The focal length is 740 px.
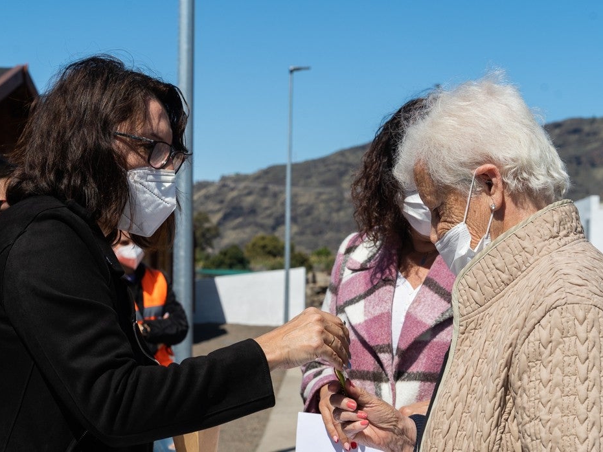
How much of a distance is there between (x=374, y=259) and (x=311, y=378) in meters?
0.56

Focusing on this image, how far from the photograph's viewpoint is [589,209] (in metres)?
27.4

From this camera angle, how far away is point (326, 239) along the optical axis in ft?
207

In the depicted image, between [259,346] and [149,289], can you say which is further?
[149,289]

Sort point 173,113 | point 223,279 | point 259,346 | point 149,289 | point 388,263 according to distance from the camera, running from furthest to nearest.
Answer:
point 223,279
point 149,289
point 388,263
point 173,113
point 259,346

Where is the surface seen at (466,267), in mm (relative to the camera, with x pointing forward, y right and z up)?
(1859, 416, -104)

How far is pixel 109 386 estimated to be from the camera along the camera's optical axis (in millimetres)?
1546

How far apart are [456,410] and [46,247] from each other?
1.02 m

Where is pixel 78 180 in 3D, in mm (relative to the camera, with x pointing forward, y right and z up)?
(1795, -547, 111)

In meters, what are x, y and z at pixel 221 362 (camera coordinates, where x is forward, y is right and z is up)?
(1.70, -0.18, -0.32)

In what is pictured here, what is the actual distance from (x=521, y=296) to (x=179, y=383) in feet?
2.59

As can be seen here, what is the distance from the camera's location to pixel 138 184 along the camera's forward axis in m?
1.98

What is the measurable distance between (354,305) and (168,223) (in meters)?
0.99

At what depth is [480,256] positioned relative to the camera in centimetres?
183

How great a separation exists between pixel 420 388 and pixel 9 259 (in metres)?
1.69

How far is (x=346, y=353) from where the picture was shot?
6.63 feet

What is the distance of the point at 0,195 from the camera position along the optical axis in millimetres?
2712

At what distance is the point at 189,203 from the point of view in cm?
556

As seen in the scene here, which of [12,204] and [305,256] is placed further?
[305,256]

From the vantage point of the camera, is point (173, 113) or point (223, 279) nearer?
point (173, 113)

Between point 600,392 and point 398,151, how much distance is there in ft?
4.92

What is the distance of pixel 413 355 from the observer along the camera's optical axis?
9.20 feet

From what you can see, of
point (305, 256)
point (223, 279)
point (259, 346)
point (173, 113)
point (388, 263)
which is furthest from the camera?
point (305, 256)
